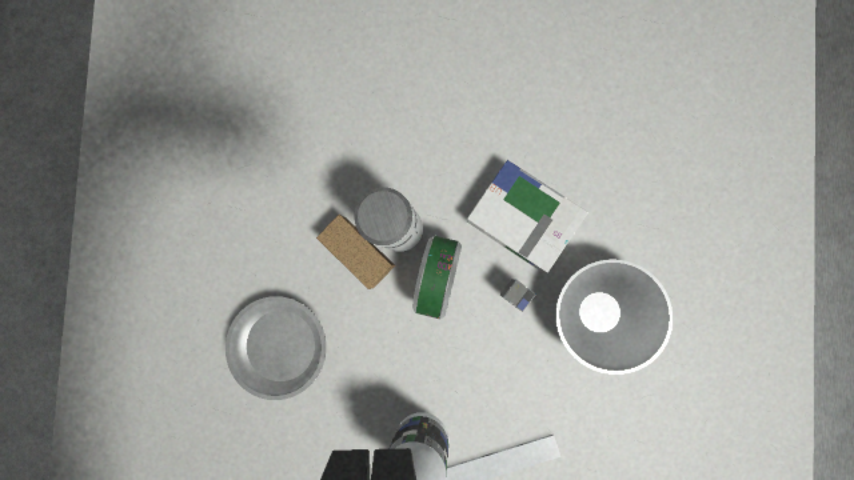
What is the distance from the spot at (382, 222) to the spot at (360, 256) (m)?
0.11 m

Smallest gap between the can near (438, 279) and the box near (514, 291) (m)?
0.05 m

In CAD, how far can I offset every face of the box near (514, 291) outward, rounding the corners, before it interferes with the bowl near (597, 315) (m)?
0.02 m

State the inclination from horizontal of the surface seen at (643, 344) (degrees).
62 deg

